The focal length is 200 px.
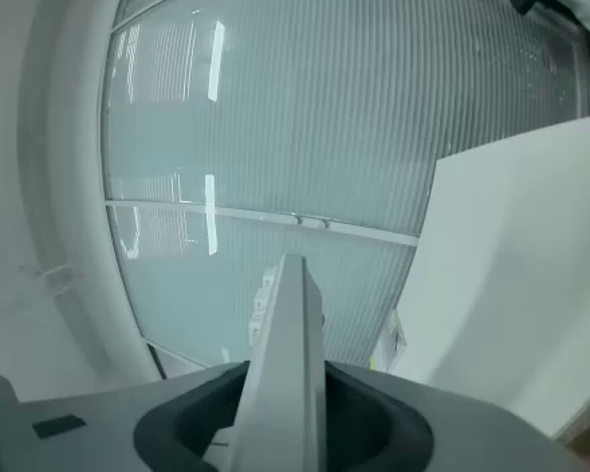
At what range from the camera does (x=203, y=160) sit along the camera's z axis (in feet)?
1.541

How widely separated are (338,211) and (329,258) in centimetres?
11.0

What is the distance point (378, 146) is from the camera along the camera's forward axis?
0.400 m

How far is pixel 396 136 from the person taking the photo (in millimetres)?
388

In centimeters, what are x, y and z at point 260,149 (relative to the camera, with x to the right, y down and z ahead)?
(-7.6, -19.7, 44.4)

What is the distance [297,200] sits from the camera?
45.5 centimetres

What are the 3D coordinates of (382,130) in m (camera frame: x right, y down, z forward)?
(0.183, -0.224, 0.391)

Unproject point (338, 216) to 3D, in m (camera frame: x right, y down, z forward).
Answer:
(0.097, -0.044, 0.447)

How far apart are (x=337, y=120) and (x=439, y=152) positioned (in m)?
0.228

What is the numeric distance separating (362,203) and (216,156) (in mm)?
358

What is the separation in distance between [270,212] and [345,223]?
0.568 ft

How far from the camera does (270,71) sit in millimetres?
394

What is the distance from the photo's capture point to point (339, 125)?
0.404m

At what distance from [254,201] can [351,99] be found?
0.311 metres

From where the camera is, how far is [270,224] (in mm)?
476

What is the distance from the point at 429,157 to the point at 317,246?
1.043ft

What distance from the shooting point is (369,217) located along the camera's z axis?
1.427 feet

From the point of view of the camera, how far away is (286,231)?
47.2 centimetres
